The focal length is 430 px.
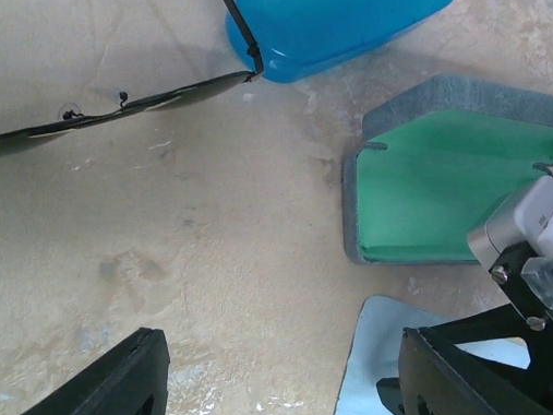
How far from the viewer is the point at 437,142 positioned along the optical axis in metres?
0.242

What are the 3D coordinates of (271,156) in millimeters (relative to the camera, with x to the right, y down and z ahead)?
(-3, -28, 236)

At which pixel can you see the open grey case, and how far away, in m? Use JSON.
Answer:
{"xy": [452, 182], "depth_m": 0.277}

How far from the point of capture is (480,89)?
0.602 ft

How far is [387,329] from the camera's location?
0.246 meters

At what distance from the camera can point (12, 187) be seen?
0.188 m

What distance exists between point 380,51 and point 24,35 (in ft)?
0.664

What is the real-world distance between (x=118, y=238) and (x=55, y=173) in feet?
0.135

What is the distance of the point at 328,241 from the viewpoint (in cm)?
24.1

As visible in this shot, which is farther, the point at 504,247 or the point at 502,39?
the point at 502,39

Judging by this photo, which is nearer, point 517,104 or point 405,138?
point 517,104

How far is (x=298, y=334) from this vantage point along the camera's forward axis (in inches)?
8.89

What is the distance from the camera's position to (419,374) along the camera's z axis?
0.090 meters

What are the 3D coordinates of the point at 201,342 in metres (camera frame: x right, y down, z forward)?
(-0.036, 0.065, 0.207)

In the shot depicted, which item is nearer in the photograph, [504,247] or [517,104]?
[504,247]

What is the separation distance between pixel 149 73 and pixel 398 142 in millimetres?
139

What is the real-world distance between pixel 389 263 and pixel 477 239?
3.61 inches

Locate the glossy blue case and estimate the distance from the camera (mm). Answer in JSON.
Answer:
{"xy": [348, 2], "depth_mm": 226}

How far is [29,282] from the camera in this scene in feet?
0.607

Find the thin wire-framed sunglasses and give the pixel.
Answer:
(93, 122)
